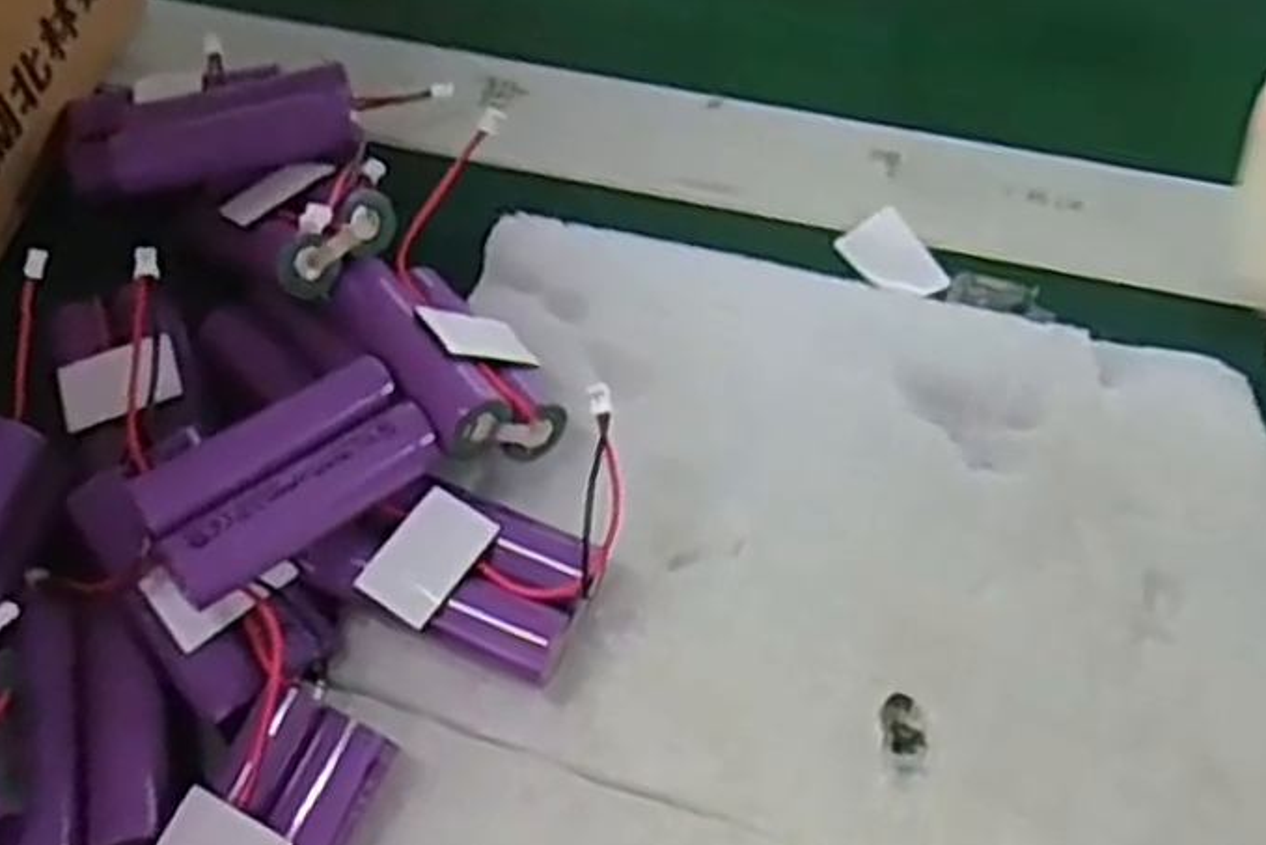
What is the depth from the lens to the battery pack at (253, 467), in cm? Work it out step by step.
Edges: (99, 568), (420, 410)
Actual size across the view ≈ 8.3 cm
Size in the image = √((420 − 99)² + (568 − 410)²) = 358 px
Focal length ≈ 1340 px
Depth = focal length × actual size / size in the image = 1340 × 8.3 / 358 = 31.1 cm
